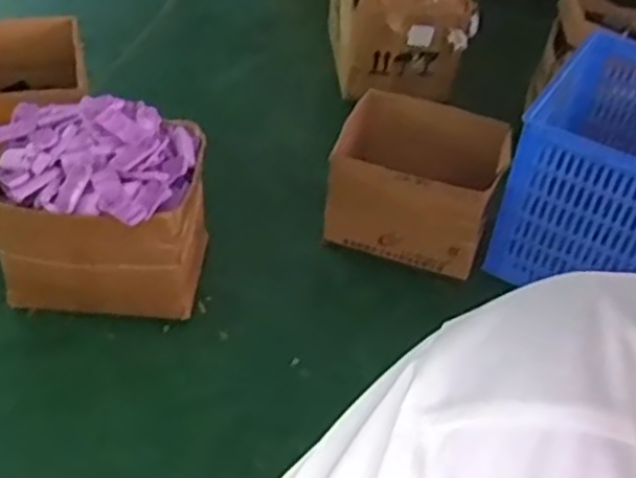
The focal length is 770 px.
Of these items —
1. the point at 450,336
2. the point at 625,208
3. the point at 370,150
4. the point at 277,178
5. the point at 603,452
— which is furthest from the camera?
the point at 277,178

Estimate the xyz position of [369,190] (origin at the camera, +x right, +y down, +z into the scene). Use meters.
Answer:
(0.095, -0.088, 1.418)

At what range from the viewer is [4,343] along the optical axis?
1311 millimetres

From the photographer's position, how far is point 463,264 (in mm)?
1472

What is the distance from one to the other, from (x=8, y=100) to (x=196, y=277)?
49.7cm

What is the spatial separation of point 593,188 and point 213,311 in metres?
0.728

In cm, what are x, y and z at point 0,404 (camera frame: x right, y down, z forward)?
(-51.3, 26.7, 126.0)

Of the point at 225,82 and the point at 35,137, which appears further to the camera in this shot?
the point at 225,82

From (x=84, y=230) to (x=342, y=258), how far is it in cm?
52.5

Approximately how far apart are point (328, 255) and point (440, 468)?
4.437ft

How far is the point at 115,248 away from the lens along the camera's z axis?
1.318 m

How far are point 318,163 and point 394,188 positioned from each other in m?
0.355

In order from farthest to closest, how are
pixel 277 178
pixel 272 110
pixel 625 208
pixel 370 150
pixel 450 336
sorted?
1. pixel 272 110
2. pixel 277 178
3. pixel 370 150
4. pixel 625 208
5. pixel 450 336

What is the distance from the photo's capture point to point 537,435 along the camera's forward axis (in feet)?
0.681

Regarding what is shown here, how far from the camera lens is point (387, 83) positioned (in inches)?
72.51

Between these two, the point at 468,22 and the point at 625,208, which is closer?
the point at 625,208

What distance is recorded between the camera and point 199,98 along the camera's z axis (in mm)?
1921

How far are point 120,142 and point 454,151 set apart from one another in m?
0.634

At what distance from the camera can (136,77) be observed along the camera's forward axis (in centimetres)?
192.0

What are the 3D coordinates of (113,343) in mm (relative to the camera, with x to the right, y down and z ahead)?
(-375, 192, 1426)

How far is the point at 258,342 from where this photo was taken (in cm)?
146.1

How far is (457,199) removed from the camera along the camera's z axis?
1414 millimetres

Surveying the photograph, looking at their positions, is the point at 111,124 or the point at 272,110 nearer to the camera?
the point at 111,124
